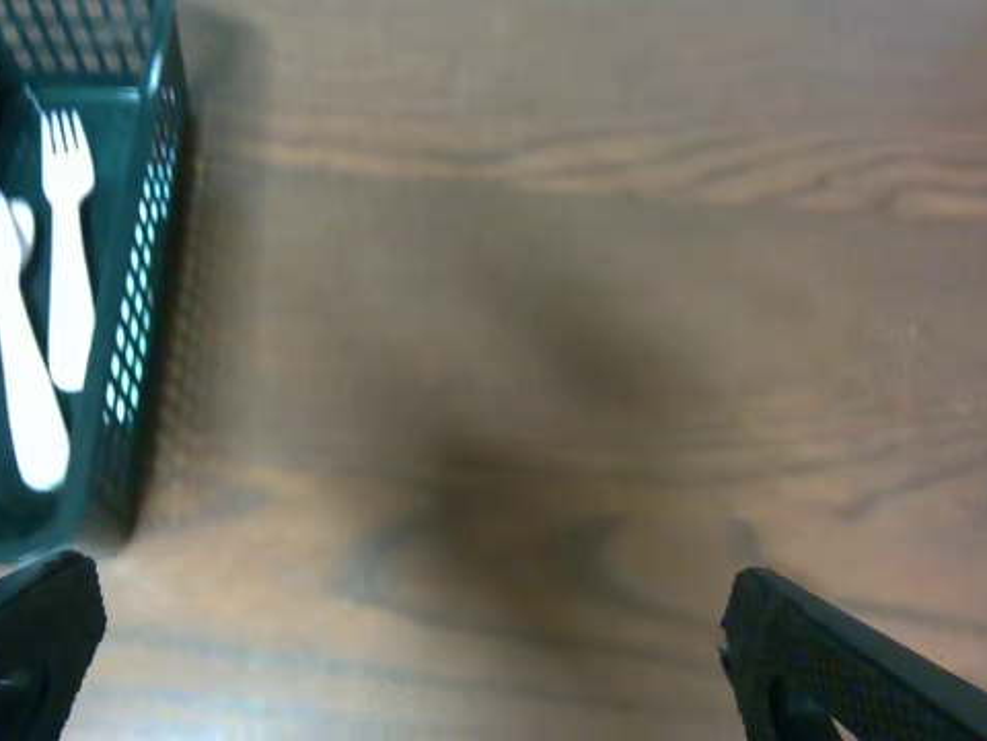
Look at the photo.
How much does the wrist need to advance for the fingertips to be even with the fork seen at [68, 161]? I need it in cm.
29 centimeters
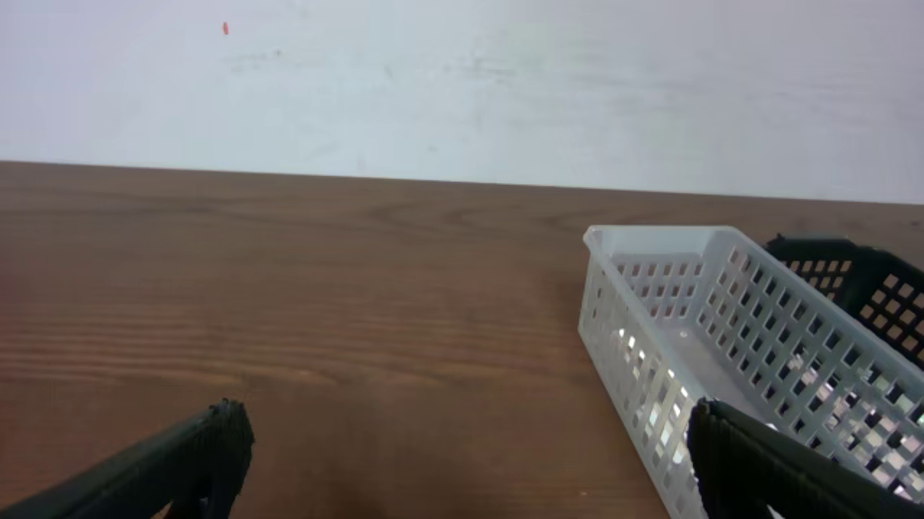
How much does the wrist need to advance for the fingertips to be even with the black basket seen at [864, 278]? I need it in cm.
25 centimeters
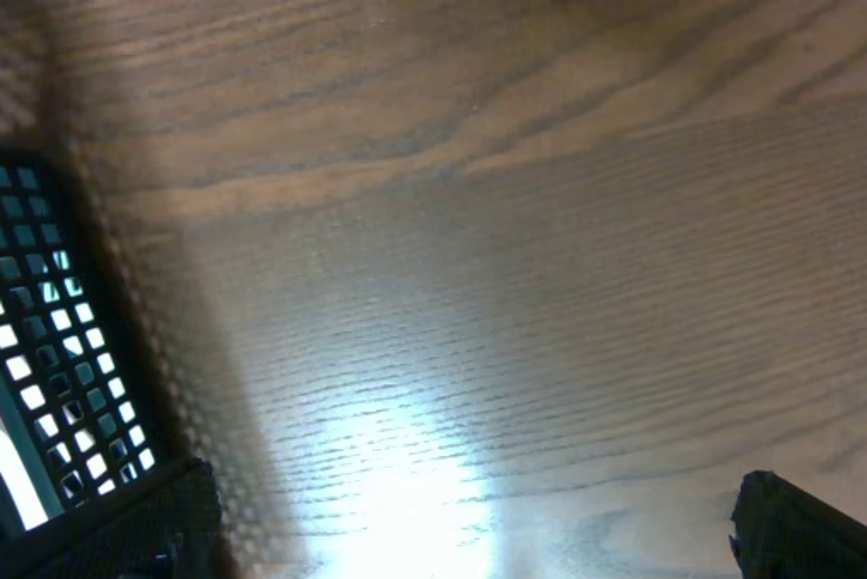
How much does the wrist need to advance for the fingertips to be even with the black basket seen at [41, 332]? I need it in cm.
12 centimeters
